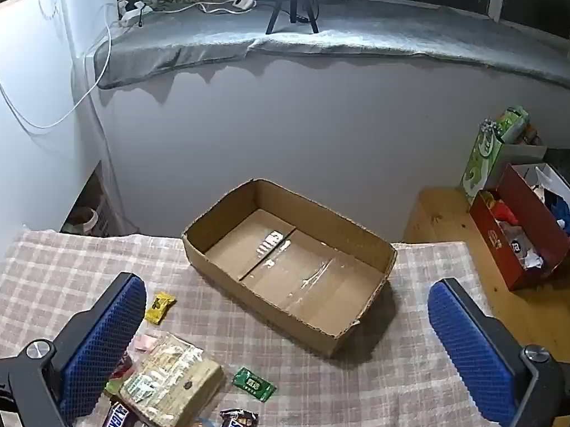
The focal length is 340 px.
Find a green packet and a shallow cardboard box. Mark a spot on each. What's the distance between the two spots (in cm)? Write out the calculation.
Green packet: pixel (246, 380), depth ~ 35.3 cm
Shallow cardboard box: pixel (283, 254), depth ~ 50.4 cm
Gap in the image plane ~ 13.1 cm
Depth gap = 50.4 - 35.3 = 15.1 cm
Distance = sqrt(gap in the image plane**2 + depth gap**2) = sqrt(13.1**2 + 15.1**2) = 20.0 cm
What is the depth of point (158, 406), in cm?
29.4
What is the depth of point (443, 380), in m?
0.341
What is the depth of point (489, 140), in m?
0.834
